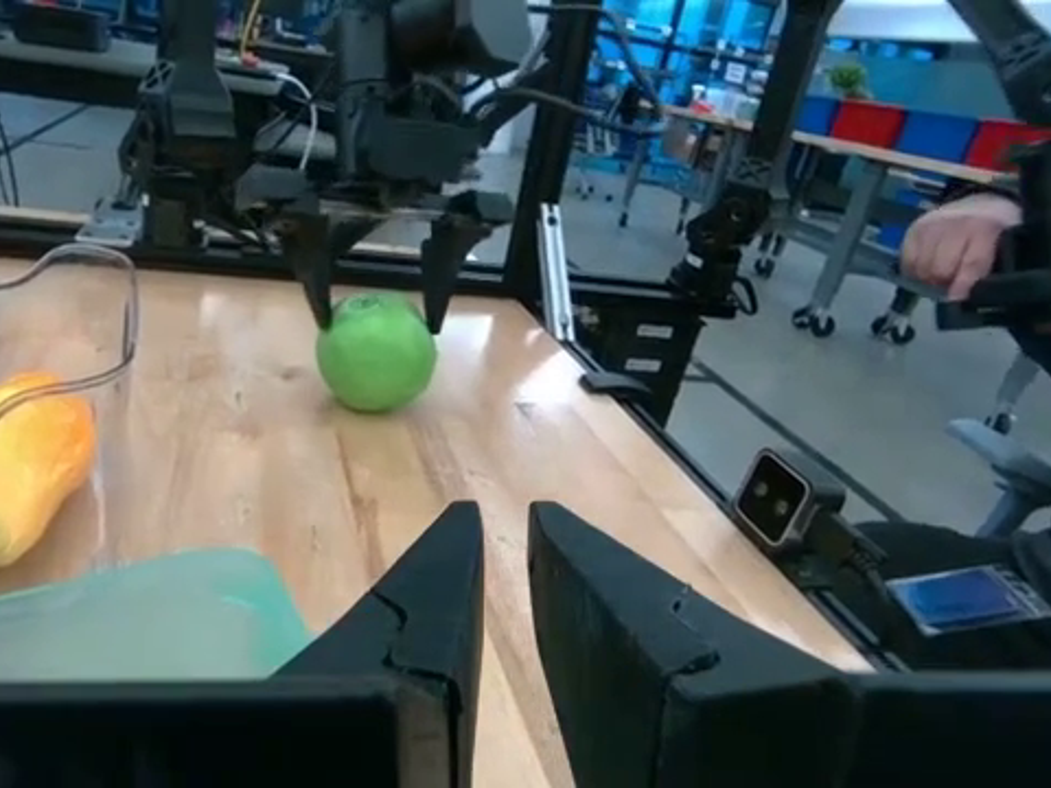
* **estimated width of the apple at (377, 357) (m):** 0.08
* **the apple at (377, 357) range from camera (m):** 0.46
